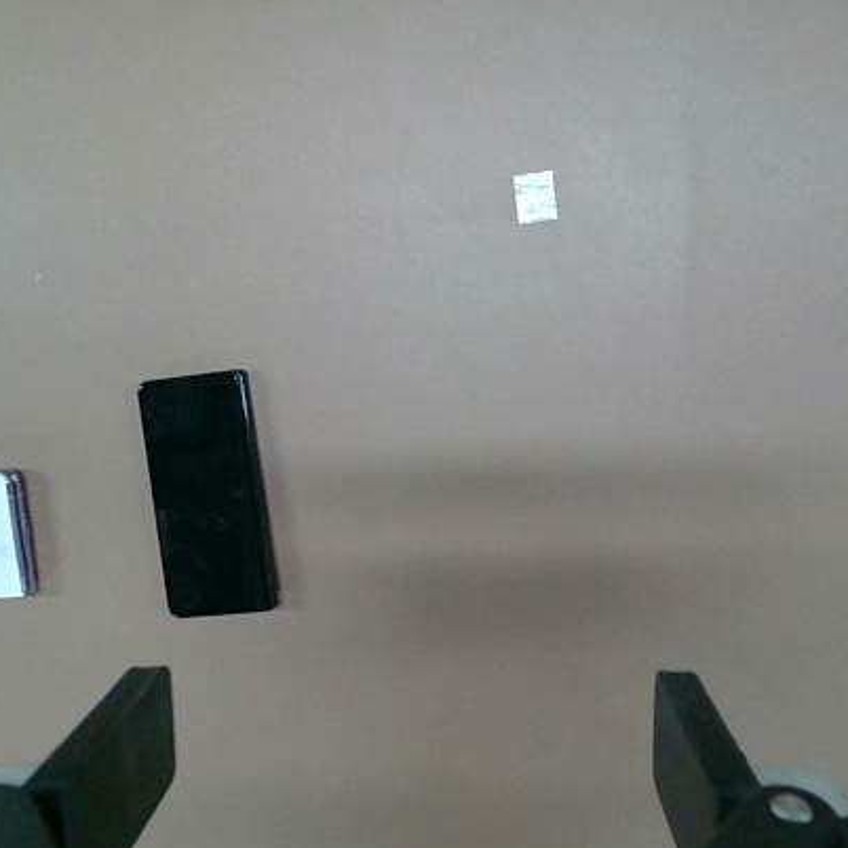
Question: Depth reading at the phone at pixel 209,496 (cm)? Tell me briefly.
Answer: Maybe 52.9 cm.

Question: narrower than 20 cm, the phone at pixel 209,496? Yes or no?
Answer: Yes.

Question: Please, the length of the phone at pixel 209,496 (cm)? Tell me briefly.
Answer: close to 15.6 cm

